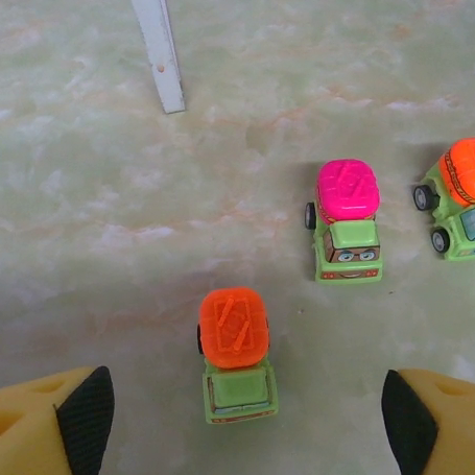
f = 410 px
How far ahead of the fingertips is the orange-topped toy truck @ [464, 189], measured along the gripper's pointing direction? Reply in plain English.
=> To be level with the orange-topped toy truck @ [464, 189], the gripper must still advance 9.6 centimetres.
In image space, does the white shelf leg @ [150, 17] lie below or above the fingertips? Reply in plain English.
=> The white shelf leg @ [150, 17] appears above the fingertips in the picture.
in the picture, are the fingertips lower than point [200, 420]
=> No.
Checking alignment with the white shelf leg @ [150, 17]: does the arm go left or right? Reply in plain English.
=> In this image, the white shelf leg @ [150, 17] sits on the gripper's left.
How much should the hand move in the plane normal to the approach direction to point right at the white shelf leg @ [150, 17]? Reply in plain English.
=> The in-plane displacement from the gripper axis to the white shelf leg @ [150, 17] amounts to 4.3 centimetres left and 6.9 centimetres up.
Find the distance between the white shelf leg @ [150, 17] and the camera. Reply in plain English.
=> The z-distance from the camera to the white shelf leg @ [150, 17] is 17.2 centimetres.
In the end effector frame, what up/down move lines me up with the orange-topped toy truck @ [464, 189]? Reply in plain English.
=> Measured in the wrist cam image, the orange-topped toy truck @ [464, 189]'s vertical distance from the end effector's aim line is 0.4 centimetres up.
